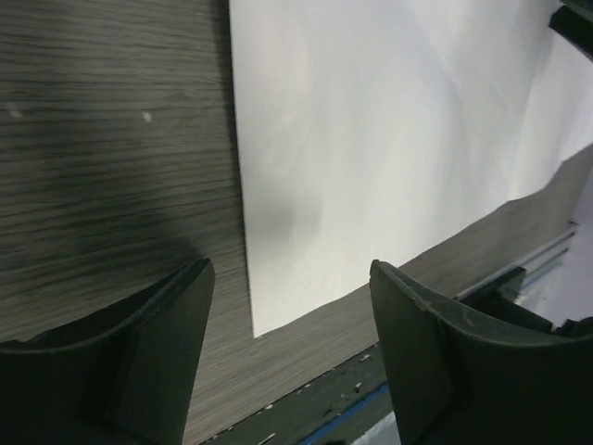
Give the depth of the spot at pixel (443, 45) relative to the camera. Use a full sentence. Relative to the camera, the spot at pixel (443, 45) sits at a depth of 19.9 cm.
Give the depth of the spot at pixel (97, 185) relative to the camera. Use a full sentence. Relative to the camera, the spot at pixel (97, 185) sits at a depth of 11.6 cm.
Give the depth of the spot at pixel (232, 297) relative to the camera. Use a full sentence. Relative to the camera, the spot at pixel (232, 297) sits at a depth of 17.0 cm.
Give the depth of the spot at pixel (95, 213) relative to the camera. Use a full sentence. Relative to the camera, the spot at pixel (95, 213) sits at a depth of 11.8 cm.
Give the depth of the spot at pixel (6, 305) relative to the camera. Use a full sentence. Relative to the camera, the spot at pixel (6, 305) sits at a depth of 11.2 cm.
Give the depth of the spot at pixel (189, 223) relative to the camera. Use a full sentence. Relative to the camera, the spot at pixel (189, 223) sits at a depth of 14.2 cm.
